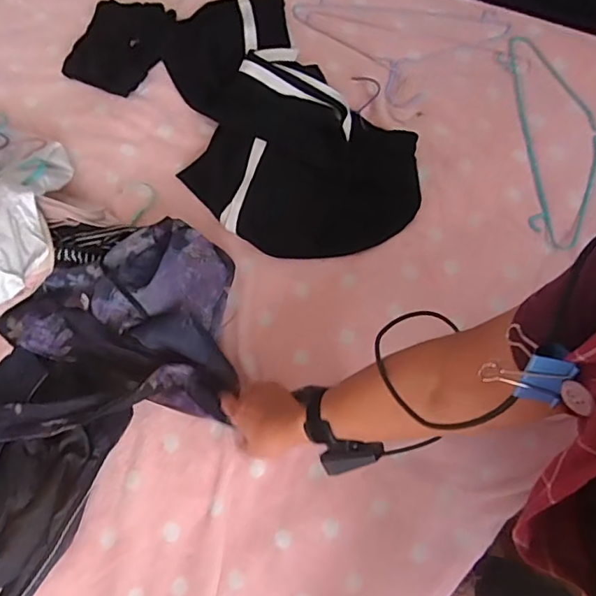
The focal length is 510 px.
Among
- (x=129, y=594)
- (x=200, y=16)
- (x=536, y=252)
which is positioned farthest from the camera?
(x=200, y=16)

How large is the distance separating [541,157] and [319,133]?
368mm

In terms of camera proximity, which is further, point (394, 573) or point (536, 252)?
point (536, 252)

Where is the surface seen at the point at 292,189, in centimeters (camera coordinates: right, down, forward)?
(-0.8, -16.5, 79.2)

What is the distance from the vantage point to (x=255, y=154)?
0.818 meters

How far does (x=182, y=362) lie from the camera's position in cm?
70.5

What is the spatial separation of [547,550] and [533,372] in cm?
11.8

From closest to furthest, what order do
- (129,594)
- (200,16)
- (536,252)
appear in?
1. (129,594)
2. (536,252)
3. (200,16)

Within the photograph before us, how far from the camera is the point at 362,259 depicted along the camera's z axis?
77.8 cm

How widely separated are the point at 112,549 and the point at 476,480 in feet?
1.599

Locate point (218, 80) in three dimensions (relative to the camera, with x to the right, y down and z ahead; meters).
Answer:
(-0.131, -0.359, 0.863)

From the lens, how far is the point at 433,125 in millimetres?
871

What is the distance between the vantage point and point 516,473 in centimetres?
68.2

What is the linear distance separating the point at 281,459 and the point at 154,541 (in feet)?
0.632

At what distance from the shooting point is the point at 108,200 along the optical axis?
0.821 m

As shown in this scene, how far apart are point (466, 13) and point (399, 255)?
493 mm

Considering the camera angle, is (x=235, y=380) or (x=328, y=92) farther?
(x=328, y=92)

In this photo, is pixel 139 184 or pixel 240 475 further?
pixel 139 184

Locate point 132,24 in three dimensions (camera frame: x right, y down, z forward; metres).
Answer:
(-0.299, -0.493, 0.954)

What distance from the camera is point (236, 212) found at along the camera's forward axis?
2.573 ft

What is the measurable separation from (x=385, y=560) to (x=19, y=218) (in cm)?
66.9

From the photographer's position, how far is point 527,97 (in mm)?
893

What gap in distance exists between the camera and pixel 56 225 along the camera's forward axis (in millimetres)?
760
